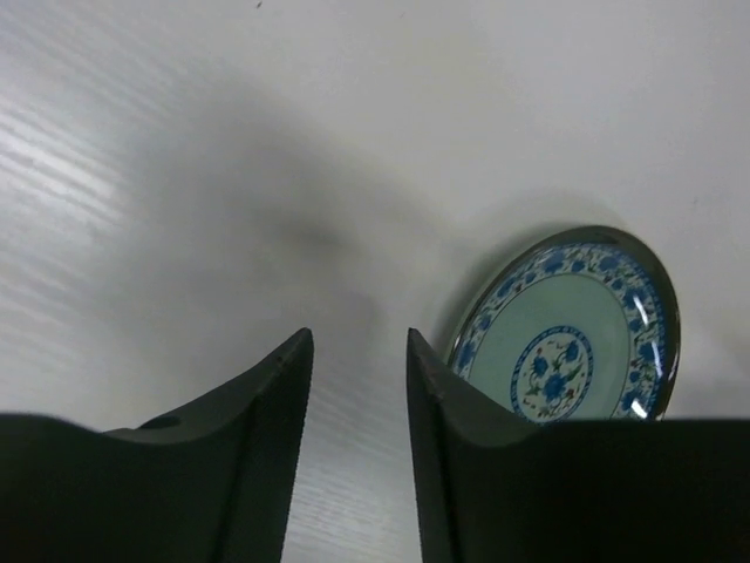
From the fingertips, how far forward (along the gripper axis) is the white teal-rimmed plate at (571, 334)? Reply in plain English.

For the fingertips to be even with the white teal-rimmed plate at (571, 334), the arm must advance 4.5 centimetres.

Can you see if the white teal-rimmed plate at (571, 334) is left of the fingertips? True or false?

false

